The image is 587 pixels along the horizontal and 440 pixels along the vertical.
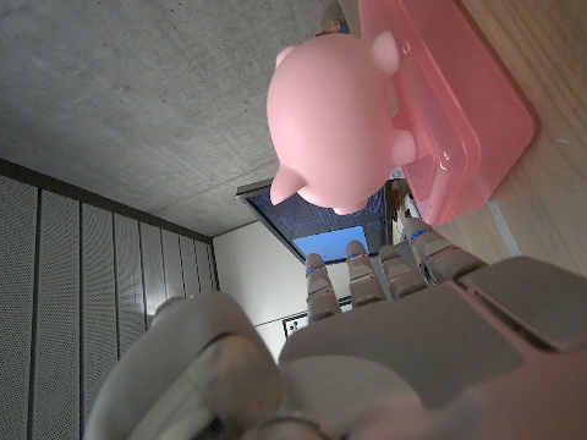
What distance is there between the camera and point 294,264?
7.908 feet

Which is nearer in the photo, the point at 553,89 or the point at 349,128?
the point at 553,89

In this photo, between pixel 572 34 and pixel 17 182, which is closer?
pixel 572 34

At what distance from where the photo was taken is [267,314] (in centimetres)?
236.7

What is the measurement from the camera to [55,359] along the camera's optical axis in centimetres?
124.1

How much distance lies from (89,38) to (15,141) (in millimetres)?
692

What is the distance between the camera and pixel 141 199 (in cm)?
189.9

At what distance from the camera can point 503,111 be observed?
0.159 metres

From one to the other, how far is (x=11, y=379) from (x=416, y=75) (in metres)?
1.666

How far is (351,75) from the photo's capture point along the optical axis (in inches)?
7.64

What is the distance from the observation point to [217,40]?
1.065 meters

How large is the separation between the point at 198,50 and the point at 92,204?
1163 millimetres

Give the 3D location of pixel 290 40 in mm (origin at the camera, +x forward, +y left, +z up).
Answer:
(1123, 12, 659)

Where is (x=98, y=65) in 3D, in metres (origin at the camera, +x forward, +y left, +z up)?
(1.053, 0.730, 0.530)

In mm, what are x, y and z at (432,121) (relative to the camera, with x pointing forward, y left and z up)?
(177, -90, 58)

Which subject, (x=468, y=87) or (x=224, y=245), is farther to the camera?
(x=224, y=245)

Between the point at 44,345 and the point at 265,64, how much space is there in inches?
59.74

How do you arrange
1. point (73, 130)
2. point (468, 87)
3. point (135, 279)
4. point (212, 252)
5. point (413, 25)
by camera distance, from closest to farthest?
point (468, 87), point (413, 25), point (73, 130), point (135, 279), point (212, 252)

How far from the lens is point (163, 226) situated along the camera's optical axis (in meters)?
2.169

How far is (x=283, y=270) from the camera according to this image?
2429mm

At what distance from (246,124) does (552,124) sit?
144.9 cm

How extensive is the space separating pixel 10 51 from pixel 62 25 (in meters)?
0.222

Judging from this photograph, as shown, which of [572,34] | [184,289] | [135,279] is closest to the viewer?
[572,34]
